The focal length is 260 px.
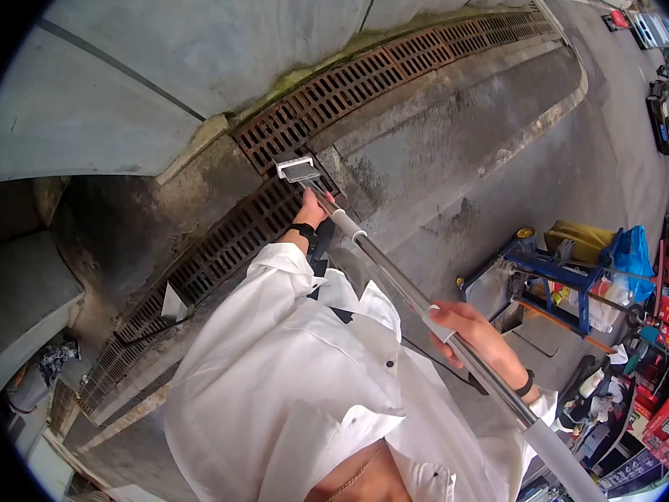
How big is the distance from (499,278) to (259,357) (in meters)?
2.057

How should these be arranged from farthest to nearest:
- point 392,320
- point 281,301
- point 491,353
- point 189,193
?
point 189,193, point 392,320, point 281,301, point 491,353

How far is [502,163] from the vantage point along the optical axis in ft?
5.383

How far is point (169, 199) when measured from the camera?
56.13 inches

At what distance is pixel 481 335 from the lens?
0.267 meters

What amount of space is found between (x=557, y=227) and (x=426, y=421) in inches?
84.39

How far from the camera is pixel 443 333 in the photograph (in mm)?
299

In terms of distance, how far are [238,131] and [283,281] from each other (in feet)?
4.691

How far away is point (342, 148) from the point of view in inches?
59.20

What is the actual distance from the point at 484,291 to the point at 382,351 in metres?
1.779

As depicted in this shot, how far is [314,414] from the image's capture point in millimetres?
177

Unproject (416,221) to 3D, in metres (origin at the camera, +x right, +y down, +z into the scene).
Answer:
(0.562, -0.206, 1.680)

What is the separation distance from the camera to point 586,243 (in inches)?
41.33

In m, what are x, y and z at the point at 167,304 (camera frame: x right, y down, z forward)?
(-1.285, 0.407, 1.629)

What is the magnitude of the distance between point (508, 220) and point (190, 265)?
248.9cm

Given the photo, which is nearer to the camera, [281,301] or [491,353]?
[491,353]

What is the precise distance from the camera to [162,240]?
4.989 ft

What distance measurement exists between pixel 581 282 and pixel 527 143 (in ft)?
4.399

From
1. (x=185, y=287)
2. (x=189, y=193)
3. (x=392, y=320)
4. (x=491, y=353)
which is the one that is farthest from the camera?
(x=185, y=287)

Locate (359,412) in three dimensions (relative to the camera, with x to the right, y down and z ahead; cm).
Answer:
(1.8, 12.9, 17.6)

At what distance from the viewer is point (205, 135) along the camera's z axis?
1.245 meters

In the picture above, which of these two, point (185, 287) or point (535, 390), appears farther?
point (185, 287)

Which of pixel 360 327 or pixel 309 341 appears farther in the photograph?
pixel 360 327
